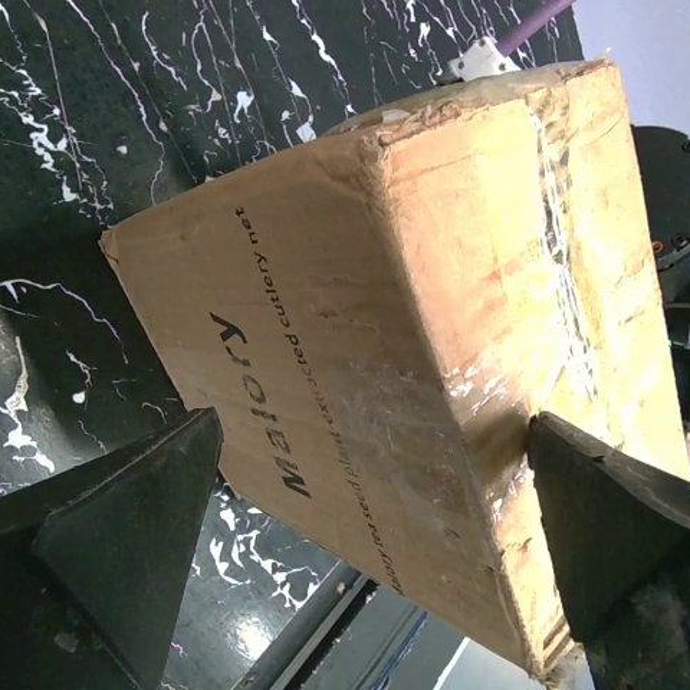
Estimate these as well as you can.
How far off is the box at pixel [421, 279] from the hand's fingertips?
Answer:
around 48 mm
